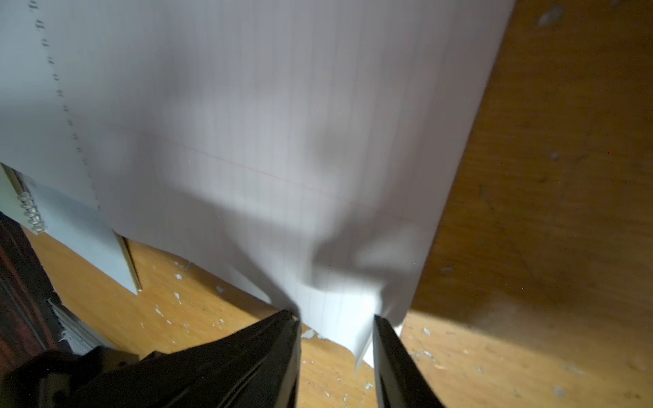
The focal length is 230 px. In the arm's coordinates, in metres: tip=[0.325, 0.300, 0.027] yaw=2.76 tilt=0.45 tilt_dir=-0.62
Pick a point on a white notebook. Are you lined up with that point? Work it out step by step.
White notebook: pixel (273, 123)
Where the gripper would land: (345, 304)
Offset right in the picture ≈ -0.025 m
Offset up in the picture ≈ 0.076 m
Picture right, in the arm's axes = (cos(yaw), sin(yaw)) = (cos(2.76), sin(2.76)) = (-0.928, 0.372)
Picture up, in the arm's axes = (-sin(yaw), cos(yaw)) = (-0.372, -0.928)
Move = offset right × picture right + offset up × picture up = -0.025 × (-0.928, 0.372) + 0.076 × (-0.372, -0.928) = (-0.005, -0.080) m
New position = tip + move = (0.325, 0.300) + (-0.005, -0.080) = (0.320, 0.220) m
Distance to move = √((-0.005)² + (-0.080)²) = 0.080 m
Lined up (within 0.02 m)? 0.080 ≥ 0.02, so no
